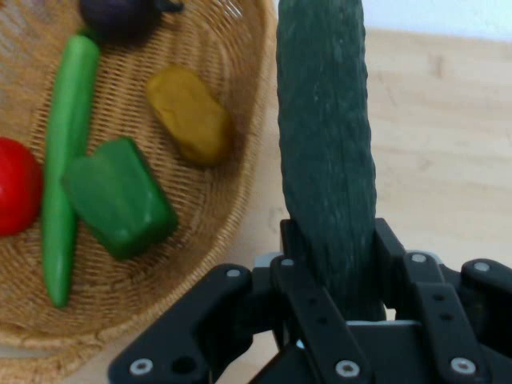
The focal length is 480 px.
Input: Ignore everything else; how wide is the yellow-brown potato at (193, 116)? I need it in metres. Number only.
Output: 0.045
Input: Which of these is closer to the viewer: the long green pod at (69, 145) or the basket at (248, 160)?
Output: basket
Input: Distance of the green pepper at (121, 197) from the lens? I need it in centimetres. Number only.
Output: 34.6
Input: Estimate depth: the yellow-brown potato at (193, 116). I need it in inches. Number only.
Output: 14.5
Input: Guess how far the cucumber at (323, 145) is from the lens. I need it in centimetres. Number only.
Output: 17.5
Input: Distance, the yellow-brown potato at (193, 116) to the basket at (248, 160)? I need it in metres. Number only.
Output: 0.063
